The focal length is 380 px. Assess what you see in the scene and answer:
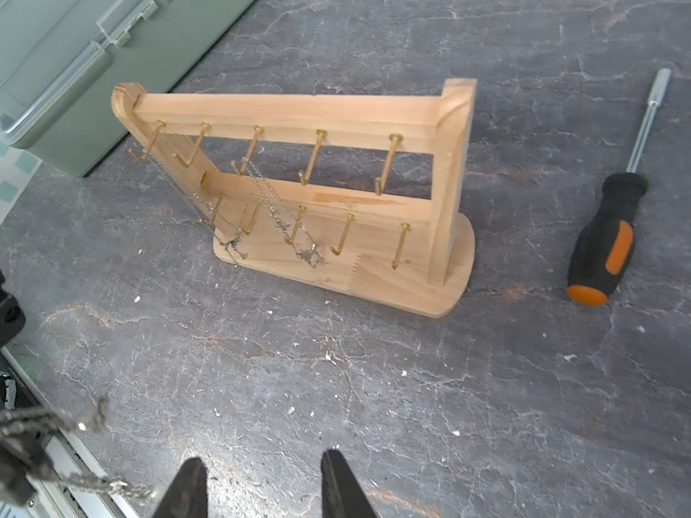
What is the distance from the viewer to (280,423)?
12.79 inches

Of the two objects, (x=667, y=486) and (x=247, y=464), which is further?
(x=247, y=464)

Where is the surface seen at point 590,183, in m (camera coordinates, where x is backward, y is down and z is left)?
(-0.363, -0.056, -0.191)

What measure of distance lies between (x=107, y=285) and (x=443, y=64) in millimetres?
451

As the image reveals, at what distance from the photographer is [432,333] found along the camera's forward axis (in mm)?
336

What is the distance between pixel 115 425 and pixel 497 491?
1.142 feet

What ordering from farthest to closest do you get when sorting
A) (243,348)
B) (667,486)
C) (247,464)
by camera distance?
(243,348) → (247,464) → (667,486)

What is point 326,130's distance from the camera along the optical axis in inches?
8.43

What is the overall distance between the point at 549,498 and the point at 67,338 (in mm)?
491

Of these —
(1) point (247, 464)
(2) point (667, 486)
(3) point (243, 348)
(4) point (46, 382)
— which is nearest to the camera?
(2) point (667, 486)

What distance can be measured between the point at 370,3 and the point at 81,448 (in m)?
0.591

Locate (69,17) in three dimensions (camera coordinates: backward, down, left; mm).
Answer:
(-385, -263, 319)

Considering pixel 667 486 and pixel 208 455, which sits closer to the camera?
pixel 667 486

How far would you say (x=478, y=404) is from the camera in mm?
311

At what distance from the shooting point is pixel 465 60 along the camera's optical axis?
1.426ft

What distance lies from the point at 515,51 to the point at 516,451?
34.6 cm

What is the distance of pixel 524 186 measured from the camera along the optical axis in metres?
0.372

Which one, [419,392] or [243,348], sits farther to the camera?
[243,348]

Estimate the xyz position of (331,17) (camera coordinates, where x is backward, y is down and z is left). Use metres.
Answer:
(-0.502, -0.288, 0.024)

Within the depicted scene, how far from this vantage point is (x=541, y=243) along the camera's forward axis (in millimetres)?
350

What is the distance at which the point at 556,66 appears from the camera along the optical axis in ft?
1.347

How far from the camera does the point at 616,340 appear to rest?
31.6 centimetres

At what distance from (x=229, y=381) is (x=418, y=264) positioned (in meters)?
0.202
